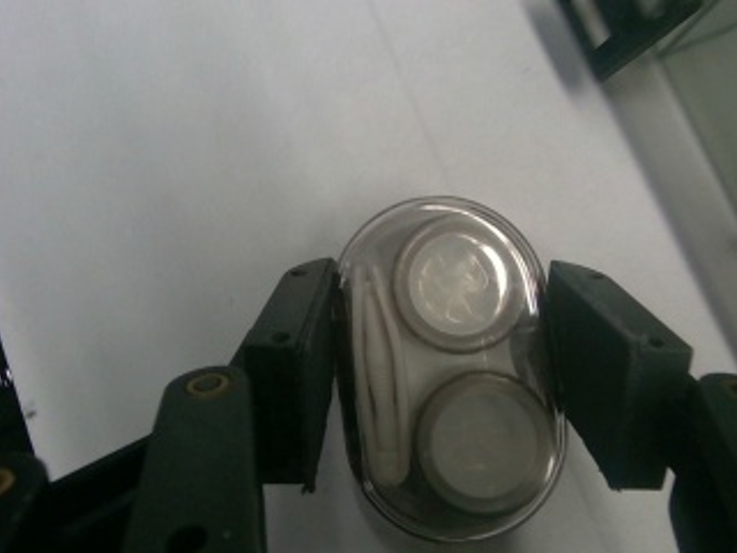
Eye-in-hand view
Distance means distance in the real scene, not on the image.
| the point at 500,116 ↔ the point at 461,448 distance | 8 cm |
| the point at 570,116 ↔ the point at 629,277 distance | 4 cm |
| the point at 21,31 ↔ the point at 687,501 distance | 17 cm |
| the point at 687,501 camera range | 6 cm |
| the point at 570,116 depth value | 11 cm |
